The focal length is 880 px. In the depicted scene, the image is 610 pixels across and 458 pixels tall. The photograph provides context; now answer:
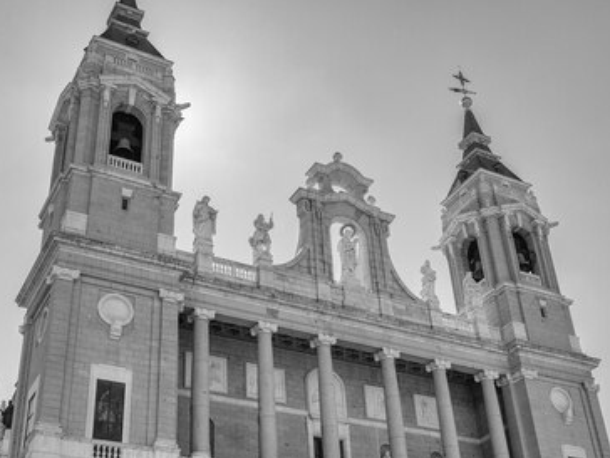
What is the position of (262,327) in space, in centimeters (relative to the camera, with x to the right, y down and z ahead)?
(-153, 355, 3141)

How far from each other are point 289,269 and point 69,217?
8.85 metres

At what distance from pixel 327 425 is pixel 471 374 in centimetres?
911

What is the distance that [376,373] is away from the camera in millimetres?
35719

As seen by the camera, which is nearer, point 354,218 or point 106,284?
point 106,284

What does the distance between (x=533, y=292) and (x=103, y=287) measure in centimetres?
2007

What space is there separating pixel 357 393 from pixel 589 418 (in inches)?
409

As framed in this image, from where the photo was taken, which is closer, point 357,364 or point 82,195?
point 82,195

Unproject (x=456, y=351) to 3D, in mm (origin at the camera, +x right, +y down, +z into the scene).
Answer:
(6228, 5026, 35800)

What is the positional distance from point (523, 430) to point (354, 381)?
7184 millimetres

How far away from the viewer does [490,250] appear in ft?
132

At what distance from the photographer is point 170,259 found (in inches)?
1167

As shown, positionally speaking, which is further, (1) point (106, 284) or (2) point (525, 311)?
(2) point (525, 311)

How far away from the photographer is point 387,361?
3377 centimetres

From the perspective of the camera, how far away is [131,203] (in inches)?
1213

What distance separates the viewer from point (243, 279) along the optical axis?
32.6 metres

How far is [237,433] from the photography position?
31.4 meters

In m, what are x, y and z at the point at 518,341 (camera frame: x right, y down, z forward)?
(9.06, 4.76, 36.93)

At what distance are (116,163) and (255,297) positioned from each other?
6.96m

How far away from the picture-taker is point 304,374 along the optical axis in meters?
34.0

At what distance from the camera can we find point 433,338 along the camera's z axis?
3530 cm
